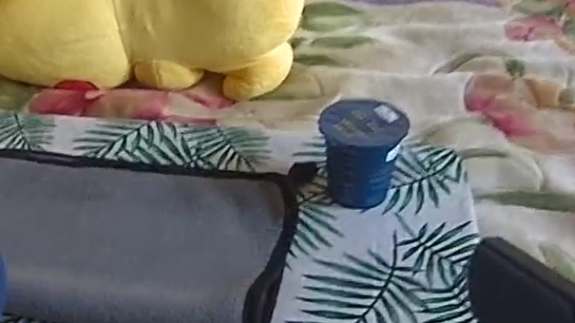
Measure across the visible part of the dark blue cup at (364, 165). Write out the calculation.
Real size ≈ 8.4 cm
Endpoints: (364, 99), (364, 208)
Size in the image = 208 − 99 = 109 px
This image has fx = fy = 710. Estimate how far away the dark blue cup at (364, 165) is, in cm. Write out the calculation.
Depth = focal length × real size ÷ size in the image = 710 × 8.4 ÷ 109 = 54.7 cm
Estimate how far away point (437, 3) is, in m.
0.88
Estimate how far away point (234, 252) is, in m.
0.48
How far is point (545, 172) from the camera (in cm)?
58.7
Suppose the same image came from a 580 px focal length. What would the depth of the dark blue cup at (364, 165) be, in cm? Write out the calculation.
Depth = focal length × real size ÷ size in the image = 580 × 8.4 ÷ 109 = 44.7 cm
